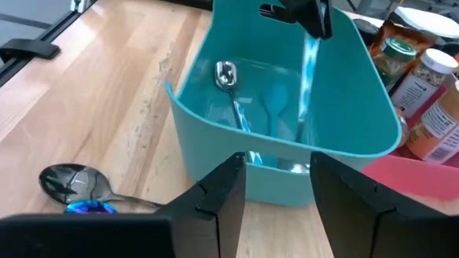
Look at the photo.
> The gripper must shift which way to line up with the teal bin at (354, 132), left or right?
From what I can see, right.
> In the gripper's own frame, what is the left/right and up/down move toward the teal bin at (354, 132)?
To line the gripper up with the teal bin at (354, 132) in its own frame, it should move 3.7 in right and 2.0 in down.
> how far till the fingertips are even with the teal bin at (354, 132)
5.6 in.
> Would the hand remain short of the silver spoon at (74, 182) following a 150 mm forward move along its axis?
Nope.
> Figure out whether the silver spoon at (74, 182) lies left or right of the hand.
For the silver spoon at (74, 182), it's left.
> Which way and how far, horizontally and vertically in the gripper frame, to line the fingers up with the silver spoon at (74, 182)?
Move the gripper 6.4 in left and 2.8 in down.
